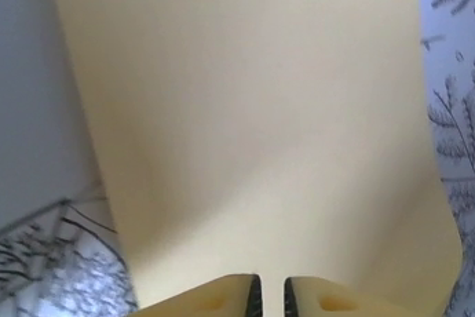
**Question:** The paper seen at (245, 47): how far in front of the fingers, along the direction the hand points? (in mm)
**Answer:** About 40 mm.

